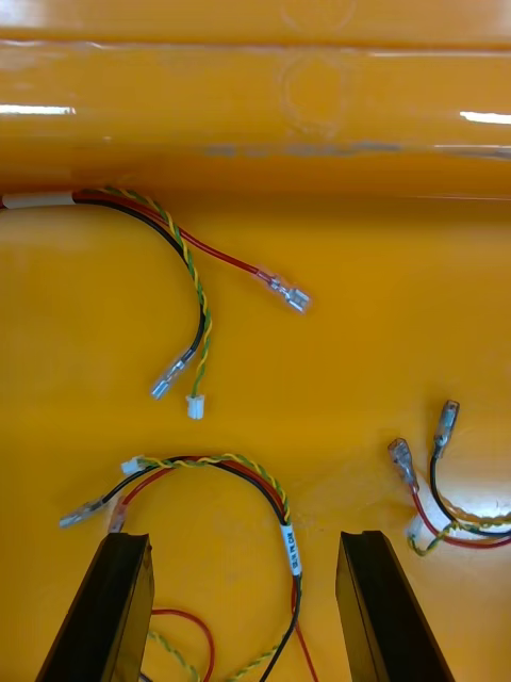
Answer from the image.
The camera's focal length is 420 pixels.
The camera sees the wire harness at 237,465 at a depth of 0.163 meters.
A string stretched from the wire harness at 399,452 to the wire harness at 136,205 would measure 0.127 meters.
